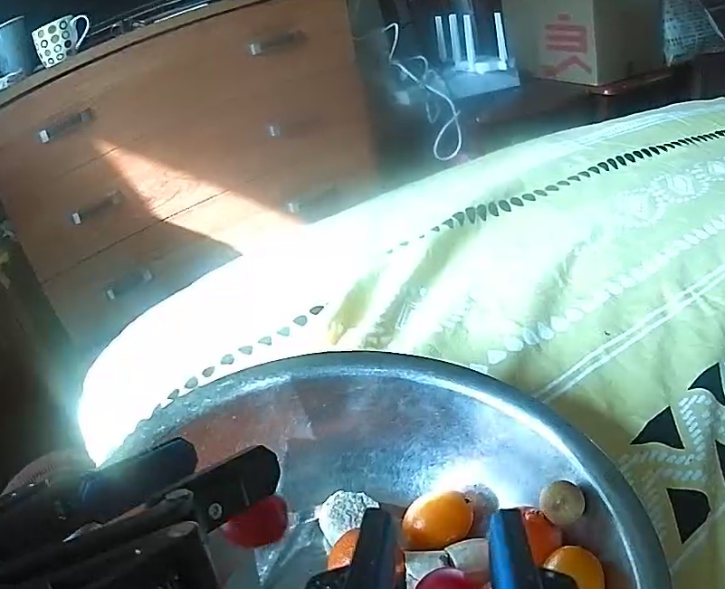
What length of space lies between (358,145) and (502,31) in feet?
1.768

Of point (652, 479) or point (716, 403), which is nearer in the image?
point (652, 479)

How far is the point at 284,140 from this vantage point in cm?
113.5

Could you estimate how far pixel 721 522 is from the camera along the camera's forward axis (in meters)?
0.256

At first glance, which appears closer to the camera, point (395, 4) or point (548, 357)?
point (548, 357)

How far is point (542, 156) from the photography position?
683 mm

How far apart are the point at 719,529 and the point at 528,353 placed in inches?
7.65

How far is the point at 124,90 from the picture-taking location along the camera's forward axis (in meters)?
0.932

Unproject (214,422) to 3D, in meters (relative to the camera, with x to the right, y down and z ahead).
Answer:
(-0.083, 0.068, 0.298)

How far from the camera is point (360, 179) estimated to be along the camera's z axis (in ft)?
4.101

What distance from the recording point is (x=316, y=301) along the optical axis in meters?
0.496

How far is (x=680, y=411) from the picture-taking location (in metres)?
0.331

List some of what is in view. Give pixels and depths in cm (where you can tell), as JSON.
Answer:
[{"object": "red fruit", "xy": [258, 520]}, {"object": "brown fruit", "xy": [563, 498], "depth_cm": 25.0}, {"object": "bowl", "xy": [443, 369], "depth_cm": 31.3}]

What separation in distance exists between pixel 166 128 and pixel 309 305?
69.8 centimetres

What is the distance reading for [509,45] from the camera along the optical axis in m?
1.394

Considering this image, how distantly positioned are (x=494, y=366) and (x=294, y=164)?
87.1 centimetres

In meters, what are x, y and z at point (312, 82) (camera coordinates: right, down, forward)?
(-0.111, -0.445, 1.104)

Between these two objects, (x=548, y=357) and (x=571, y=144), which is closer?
(x=548, y=357)
